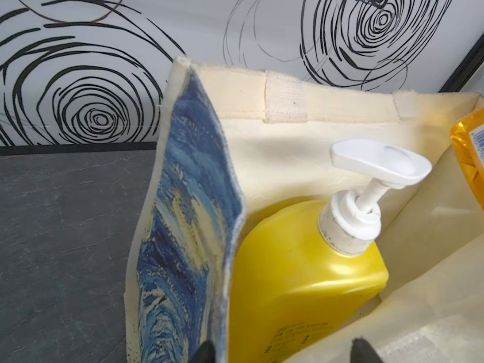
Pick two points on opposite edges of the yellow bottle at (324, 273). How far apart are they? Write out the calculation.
Physical size ≈ 8.4 cm
Endpoints: (267, 218), (359, 306)
Apparent size = √((359 - 267)² + (306 - 218)²) = 127 px
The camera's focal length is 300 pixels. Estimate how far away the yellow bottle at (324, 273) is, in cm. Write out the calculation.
Distance = focal length × physical size / apparent size = 300 × 8.4 / 127 = 19.8 cm
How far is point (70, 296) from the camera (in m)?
0.315
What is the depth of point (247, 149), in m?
0.193
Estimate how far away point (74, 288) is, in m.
0.320
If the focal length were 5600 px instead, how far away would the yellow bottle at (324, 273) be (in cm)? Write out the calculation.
Distance = focal length × physical size / apparent size = 5600 × 8.4 / 127 = 370.4 cm
